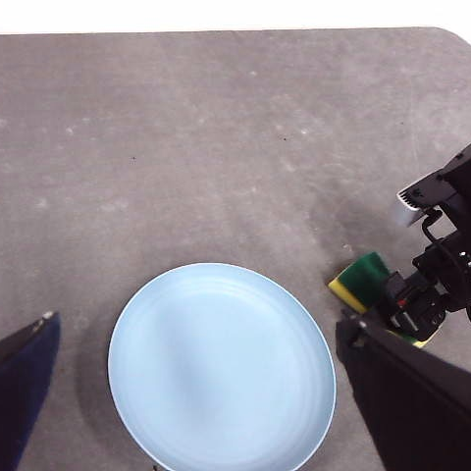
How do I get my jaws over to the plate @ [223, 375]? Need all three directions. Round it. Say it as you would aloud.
Two centimetres to the right / nineteen centimetres down / twenty-two centimetres forward.
